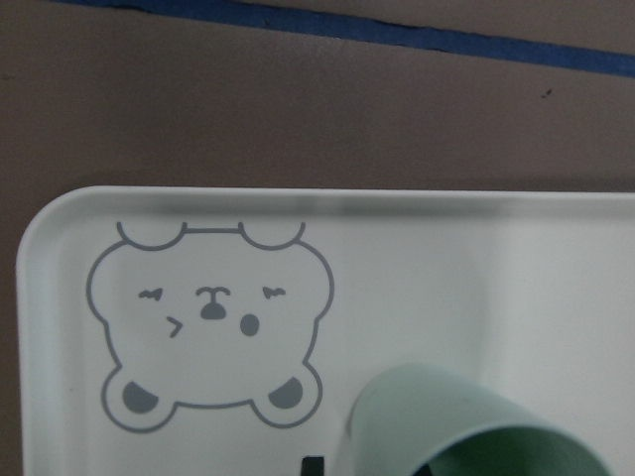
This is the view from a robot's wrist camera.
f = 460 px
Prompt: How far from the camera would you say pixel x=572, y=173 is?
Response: about 0.211 meters

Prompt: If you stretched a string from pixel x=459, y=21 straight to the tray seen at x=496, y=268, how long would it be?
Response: about 0.111 meters

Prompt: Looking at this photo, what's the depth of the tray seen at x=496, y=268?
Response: about 0.207 meters

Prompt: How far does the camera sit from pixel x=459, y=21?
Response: about 0.203 meters

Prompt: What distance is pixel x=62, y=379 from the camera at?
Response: about 0.189 meters

